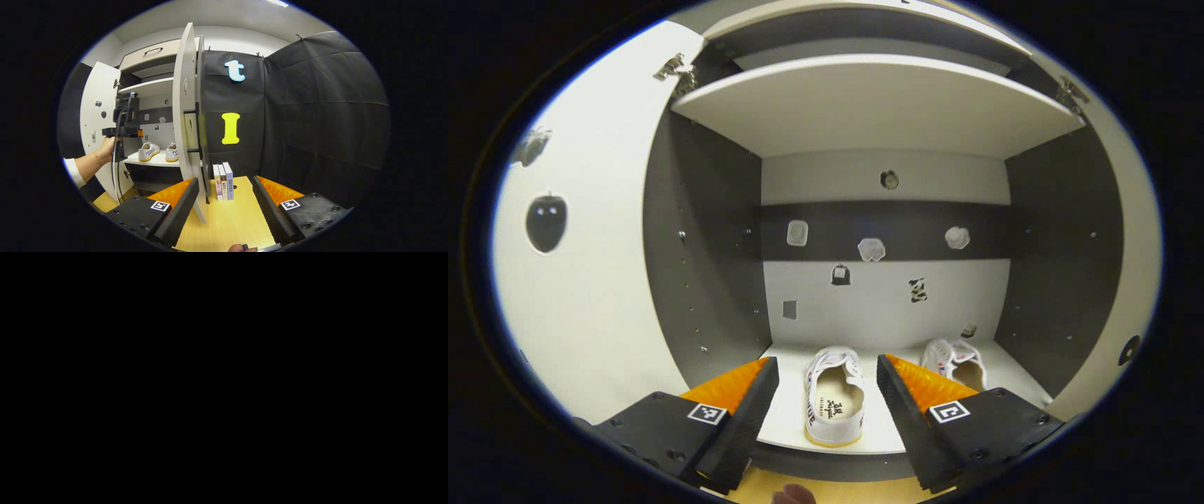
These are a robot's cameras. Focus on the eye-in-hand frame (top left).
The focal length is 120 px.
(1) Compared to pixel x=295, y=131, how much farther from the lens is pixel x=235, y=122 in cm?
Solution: 30.2
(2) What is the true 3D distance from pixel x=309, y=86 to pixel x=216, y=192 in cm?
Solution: 109.6
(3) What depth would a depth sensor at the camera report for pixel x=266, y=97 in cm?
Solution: 103.4
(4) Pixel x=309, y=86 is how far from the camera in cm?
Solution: 55.1
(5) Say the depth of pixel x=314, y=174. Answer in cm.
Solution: 53.1
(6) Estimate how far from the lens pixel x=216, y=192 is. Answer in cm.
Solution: 70.9
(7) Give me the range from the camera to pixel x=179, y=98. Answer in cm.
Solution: 19.8
